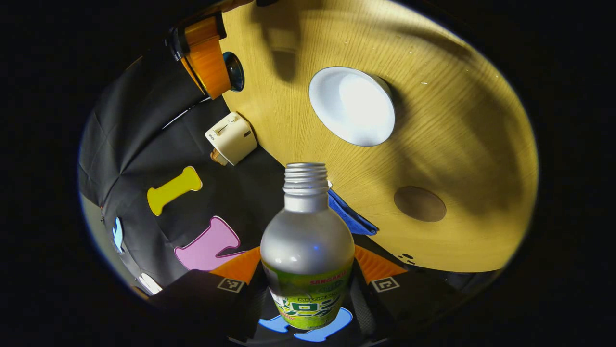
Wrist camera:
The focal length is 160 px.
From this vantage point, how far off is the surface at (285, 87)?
0.243 meters
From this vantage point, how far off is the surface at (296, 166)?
0.093 meters
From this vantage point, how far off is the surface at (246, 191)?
0.593 meters
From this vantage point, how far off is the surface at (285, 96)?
0.268 meters
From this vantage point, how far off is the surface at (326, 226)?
0.084 meters
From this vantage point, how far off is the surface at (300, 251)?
0.074 meters
